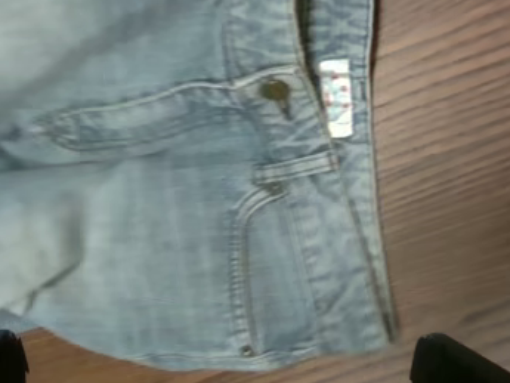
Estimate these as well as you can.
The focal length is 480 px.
Prompt: Measured only along the gripper's pointing direction, how far away from the fingertips is the denim shorts at (105, 67)? Give it in m. Number only.
Response: 0.289

Prompt: In the wrist camera's image, what's the vertical gap between the denim shorts at (105, 67) and the gripper's pointing direction? Give it in m. Number only. Use signs: + is up.
Response: +0.001

Prompt: Which way is the denim shorts at (105, 67), left or right of the gripper jaws?
Response: left

